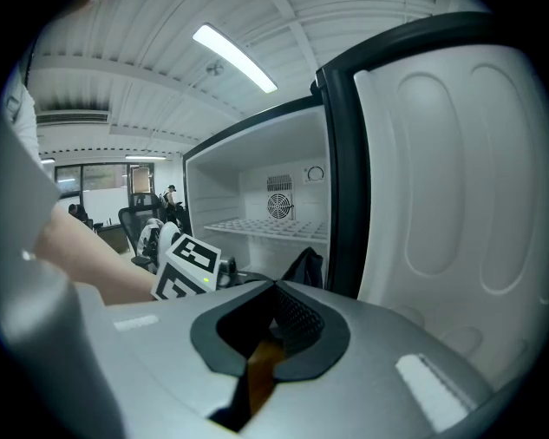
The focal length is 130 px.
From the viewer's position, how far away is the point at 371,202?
78mm

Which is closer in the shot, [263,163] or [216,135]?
[216,135]

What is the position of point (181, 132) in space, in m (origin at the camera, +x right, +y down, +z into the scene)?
(-2.426, -2.262, 2.606)

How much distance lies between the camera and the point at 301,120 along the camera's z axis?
0.166 m

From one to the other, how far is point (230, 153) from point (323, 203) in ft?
0.925

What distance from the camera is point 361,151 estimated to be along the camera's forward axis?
83 mm

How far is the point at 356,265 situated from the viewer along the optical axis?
0.106m

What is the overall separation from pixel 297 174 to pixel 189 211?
1.113 feet

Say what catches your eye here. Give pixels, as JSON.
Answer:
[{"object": "cloth", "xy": [306, 264]}]

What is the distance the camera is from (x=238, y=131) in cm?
21.0

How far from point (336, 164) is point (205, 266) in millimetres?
174

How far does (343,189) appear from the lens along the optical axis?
0.101 m

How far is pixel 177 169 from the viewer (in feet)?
11.976

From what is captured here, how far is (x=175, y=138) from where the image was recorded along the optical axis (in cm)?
267.2

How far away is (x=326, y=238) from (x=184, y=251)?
0.215 metres

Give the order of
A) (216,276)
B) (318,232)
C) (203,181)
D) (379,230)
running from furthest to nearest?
(203,181) > (318,232) > (216,276) > (379,230)

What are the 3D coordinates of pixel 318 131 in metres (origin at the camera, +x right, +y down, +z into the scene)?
(0.077, -0.153, 0.195)

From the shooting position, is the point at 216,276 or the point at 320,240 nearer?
the point at 216,276
